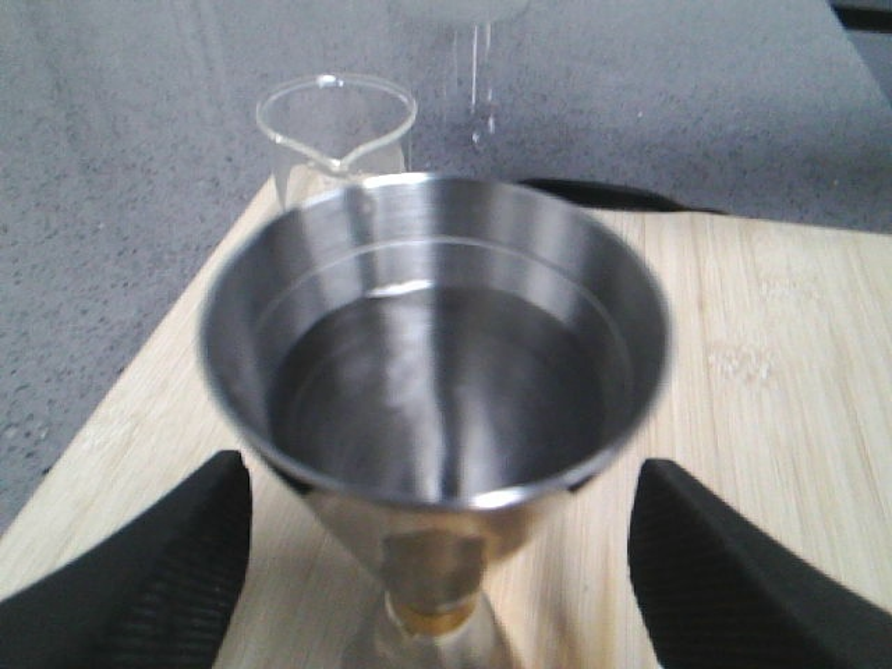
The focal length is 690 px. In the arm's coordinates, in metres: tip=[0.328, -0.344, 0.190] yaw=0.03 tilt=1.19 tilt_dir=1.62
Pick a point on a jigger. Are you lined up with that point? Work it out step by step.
Jigger: pixel (432, 347)
Going straight down, the gripper lands at: (444, 502)
Offset right in the picture ≈ -0.002 m
Offset up in the picture ≈ 0.016 m
Picture right, in the arm's axes = (cos(yaw), sin(yaw)) = (cos(0.03), sin(0.03)) = (1.000, 0.030)
Picture up, in the arm's axes = (-sin(yaw), cos(yaw)) = (-0.030, 1.000)
Move = offset right · picture right + offset up · picture up = -0.002 · (1.000, 0.030) + 0.016 · (-0.030, 1.000) = (-0.002, 0.016) m
New position = tip + move = (0.328, -0.344) + (-0.002, 0.016) = (0.326, -0.328) m
Length of the move = √((-0.002)² + 0.016²) = 0.016 m
Lined up (within 0.02 m)? 0.016 < 0.02, so yes
